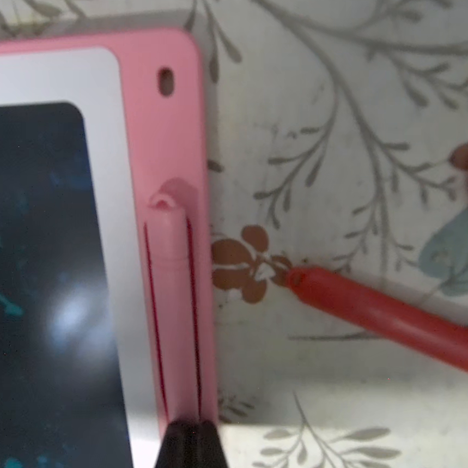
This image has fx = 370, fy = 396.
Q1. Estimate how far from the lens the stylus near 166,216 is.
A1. About 7.6 cm

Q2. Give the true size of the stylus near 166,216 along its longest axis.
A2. About 5.5 cm

